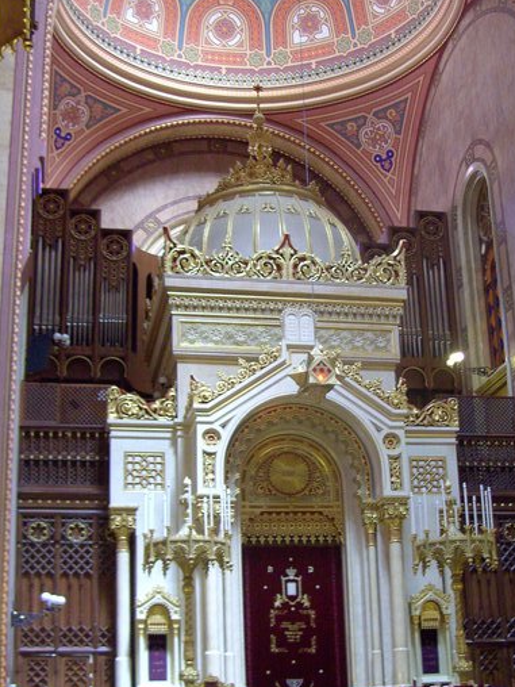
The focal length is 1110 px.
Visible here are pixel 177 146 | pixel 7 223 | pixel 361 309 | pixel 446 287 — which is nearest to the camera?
pixel 7 223

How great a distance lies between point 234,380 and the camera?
1490 cm

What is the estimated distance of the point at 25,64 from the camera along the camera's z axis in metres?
14.7

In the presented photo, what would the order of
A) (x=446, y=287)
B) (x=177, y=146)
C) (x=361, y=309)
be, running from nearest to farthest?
(x=361, y=309)
(x=446, y=287)
(x=177, y=146)

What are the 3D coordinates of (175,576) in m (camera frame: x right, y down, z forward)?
(-1.08, 3.05, 14.55)

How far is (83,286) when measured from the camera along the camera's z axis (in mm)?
19099

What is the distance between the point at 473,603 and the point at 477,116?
28.7 ft

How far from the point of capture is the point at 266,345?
52.1 ft

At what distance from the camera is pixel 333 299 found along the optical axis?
1632cm

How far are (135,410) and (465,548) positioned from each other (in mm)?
4831

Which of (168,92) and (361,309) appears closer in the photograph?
(361,309)

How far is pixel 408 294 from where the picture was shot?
1981cm

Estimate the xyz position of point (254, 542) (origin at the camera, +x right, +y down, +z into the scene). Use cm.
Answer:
(-4, 276, 1533)

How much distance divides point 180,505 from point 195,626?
1595mm

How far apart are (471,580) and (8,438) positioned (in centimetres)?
737

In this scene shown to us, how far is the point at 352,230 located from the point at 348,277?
7.18 metres

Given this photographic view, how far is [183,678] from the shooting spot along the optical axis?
1370cm

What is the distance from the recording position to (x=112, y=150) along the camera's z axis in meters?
23.0

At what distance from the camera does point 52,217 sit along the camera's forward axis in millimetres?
19412

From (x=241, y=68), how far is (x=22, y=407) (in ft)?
35.2

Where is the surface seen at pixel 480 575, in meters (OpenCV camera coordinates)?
(3.32, 3.45, 16.35)

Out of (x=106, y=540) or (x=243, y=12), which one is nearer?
(x=106, y=540)

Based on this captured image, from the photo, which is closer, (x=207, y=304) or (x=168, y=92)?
(x=207, y=304)
